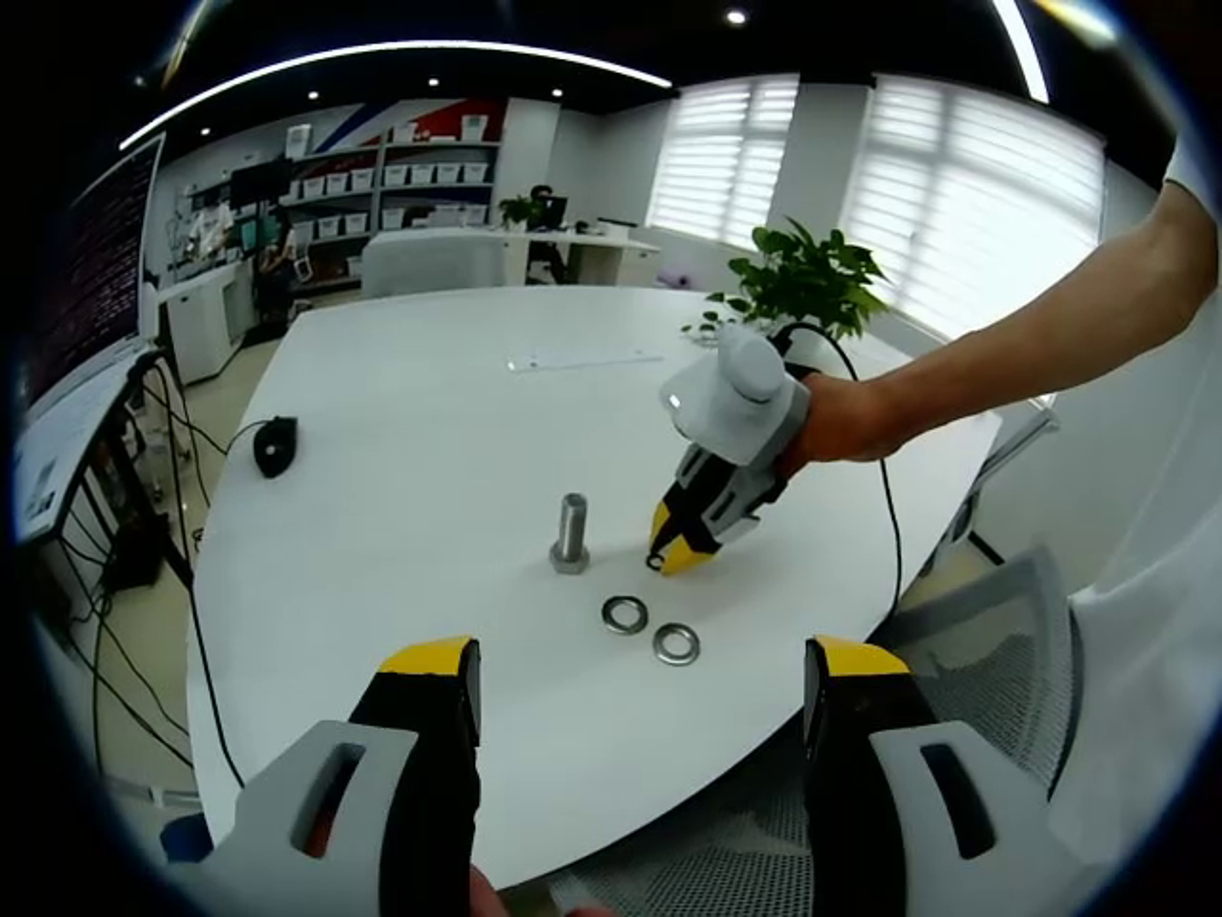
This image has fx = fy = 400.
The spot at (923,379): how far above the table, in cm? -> 22.2 centimeters
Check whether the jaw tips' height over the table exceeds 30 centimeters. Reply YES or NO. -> NO
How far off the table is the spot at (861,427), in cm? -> 17.8 centimeters
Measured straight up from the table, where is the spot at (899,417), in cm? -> 19.3 centimeters
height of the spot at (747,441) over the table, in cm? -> 15.3 centimeters
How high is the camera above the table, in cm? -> 26.4 centimeters
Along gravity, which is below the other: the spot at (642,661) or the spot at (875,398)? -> the spot at (642,661)
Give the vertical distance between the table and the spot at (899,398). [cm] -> 20.4 centimeters
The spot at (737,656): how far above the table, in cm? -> 0.0 centimeters
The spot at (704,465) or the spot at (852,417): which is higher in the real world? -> the spot at (852,417)
